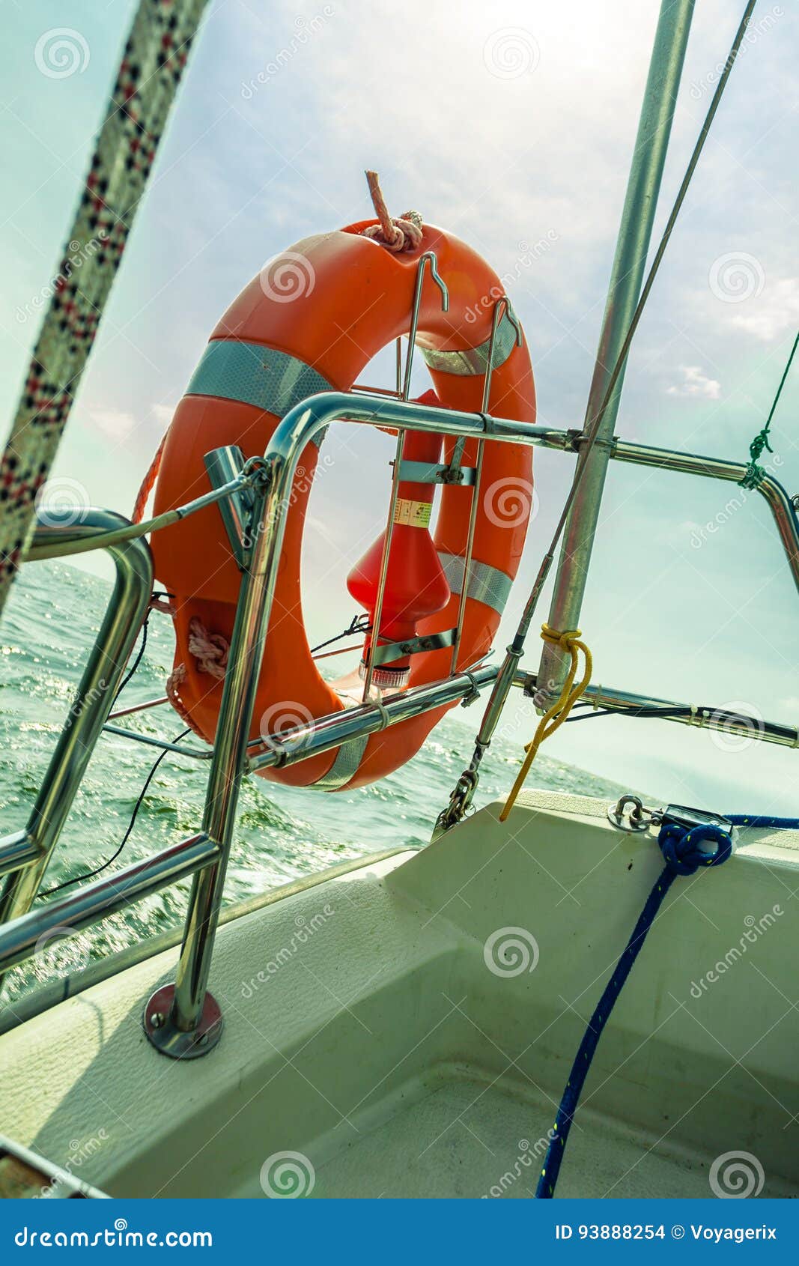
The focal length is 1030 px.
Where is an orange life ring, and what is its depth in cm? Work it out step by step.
Position in the image: (249, 413)
Endpoints: (285, 783), (371, 220)
Size in pixels = √((371 − 285)² + (783 − 220)²) = 570 px
Physical size ≈ 67.5 cm
Distance from the camera = focal length × physical size / size in pixels = 1030 × 67.5 / 570 = 122.0 cm
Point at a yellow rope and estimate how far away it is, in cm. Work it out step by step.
Position in the image: (557, 706)
Endpoints: (504, 819), (580, 634)
Size in pixels = √((580 − 504)² + (819 − 634)²) = 200 px
Physical size ≈ 22.1 cm
Distance from the camera = focal length × physical size / size in pixels = 1030 × 22.1 / 200 = 113.8 cm
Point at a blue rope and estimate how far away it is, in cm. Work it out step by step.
Position in the image: (676, 864)
Endpoints: (536, 1198), (703, 825)
Size in pixels = √((703 − 536)² + (1198 − 825)²) = 409 px
Physical size ≈ 42.8 cm
Distance from the camera = focal length × physical size / size in pixels = 1030 × 42.8 / 409 = 107.8 cm
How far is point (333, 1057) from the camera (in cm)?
93.6
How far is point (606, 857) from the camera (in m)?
1.122
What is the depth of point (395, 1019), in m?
1.013
